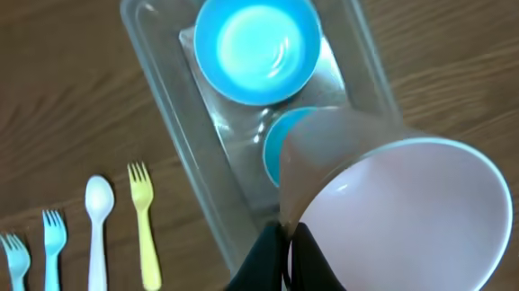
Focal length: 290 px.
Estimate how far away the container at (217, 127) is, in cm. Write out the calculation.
Physical size ~ 26.0 cm
Opposite edges: (171, 134), (375, 49)
Apparent size = sqrt((375 - 171)**2 + (134 - 49)**2) = 221 px
Distance = focal length * physical size / apparent size = 290 * 26.0 / 221 = 34.1 cm
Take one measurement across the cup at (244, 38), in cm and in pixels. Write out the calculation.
Physical size ~ 12.1 cm
Opposite edges: (195, 33), (319, 46)
Apparent size = sqrt((319 - 195)**2 + (46 - 33)**2) = 125 px
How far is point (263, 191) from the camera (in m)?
0.35
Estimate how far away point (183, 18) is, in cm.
33.3
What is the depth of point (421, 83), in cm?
34.4
